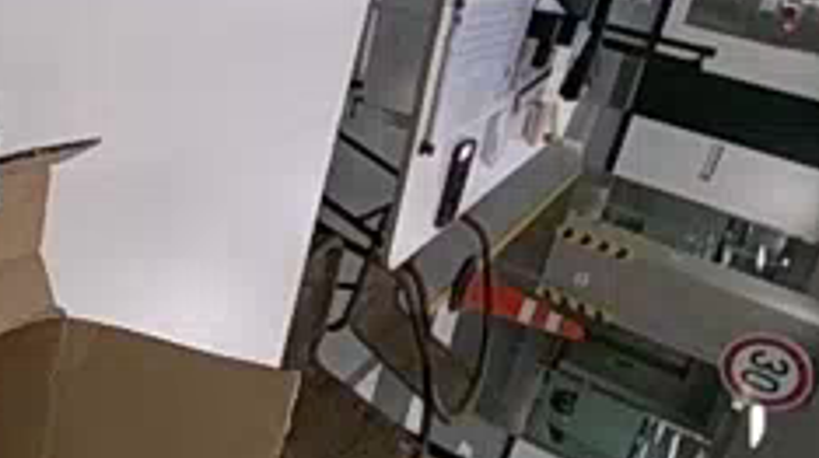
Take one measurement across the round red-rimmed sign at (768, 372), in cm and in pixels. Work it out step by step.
Real size ≈ 41.7 cm
Edges: (768, 337), (768, 407)
Apparent size = 407 − 337 = 70 px
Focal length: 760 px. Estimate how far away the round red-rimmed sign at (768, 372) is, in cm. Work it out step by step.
Distance from the camera = focal length × real size ÷ apparent size = 760 × 41.7 ÷ 70 = 452.7 cm
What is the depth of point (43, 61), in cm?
32.8
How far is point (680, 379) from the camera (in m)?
10.091
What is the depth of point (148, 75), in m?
0.386
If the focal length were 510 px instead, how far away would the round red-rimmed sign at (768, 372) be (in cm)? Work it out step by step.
Distance from the camera = focal length × real size ÷ apparent size = 510 × 41.7 ÷ 70 = 303.8 cm
